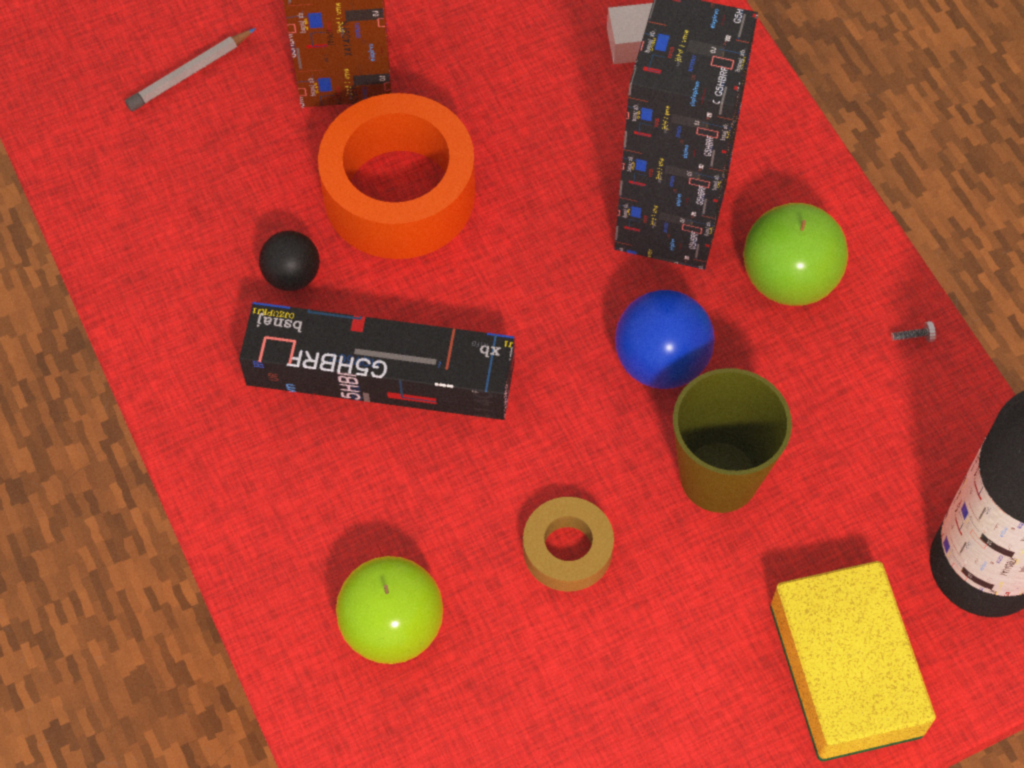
**Question:** Let me know the depth of the bolt seen at (x=917, y=333). [feet] Roughly is fine. Answer in JSON.
**Answer:** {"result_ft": 4}

**Question:** From this vantage point, how far off is the ball seen at (x=664, y=339) (feet)? Roughly is fine. Answer in JSON.
**Answer:** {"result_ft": 4}

**Question:** Would you say the spot at (x=591, y=547) sits under 2 feet away from the camera? Answer in JSON.
**Answer:** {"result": false}

**Question:** Q: distance between the bolt seen at (x=917, y=333) and the spot at (x=591, y=547) (feet)? Roughly is fine. Answer in JSON.
**Answer:** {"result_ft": 1}

**Question:** please estimate depth for the spot at (x=448, y=177)
[feet] Roughly is fine. Answer in JSON.
**Answer:** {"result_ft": 4}

